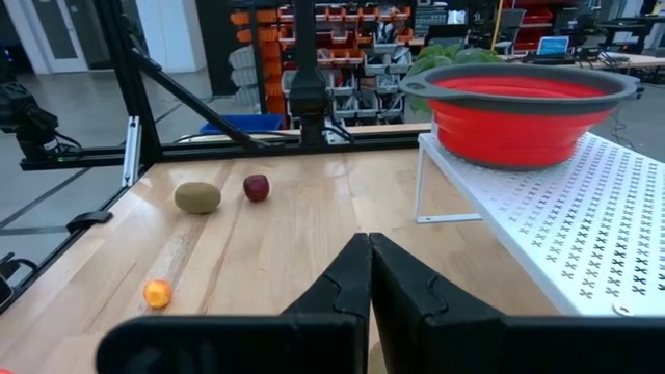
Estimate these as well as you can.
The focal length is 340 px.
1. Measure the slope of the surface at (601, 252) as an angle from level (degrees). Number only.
3
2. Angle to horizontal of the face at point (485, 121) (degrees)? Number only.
67
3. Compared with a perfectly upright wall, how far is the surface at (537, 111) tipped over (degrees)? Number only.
21
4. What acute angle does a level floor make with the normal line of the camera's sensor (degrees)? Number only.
29
